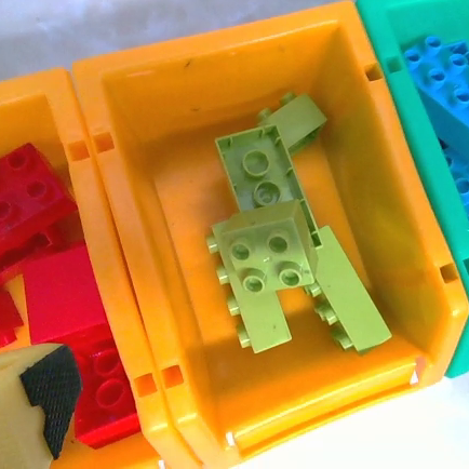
- For a grab at the centre of this view, which way would the grab be too far relative to the lime green lego at pixel (345,306), left or right?
= left
- If this photo were mirrored left to right, would the lime green lego at pixel (345,306) end up on the left half?
= yes
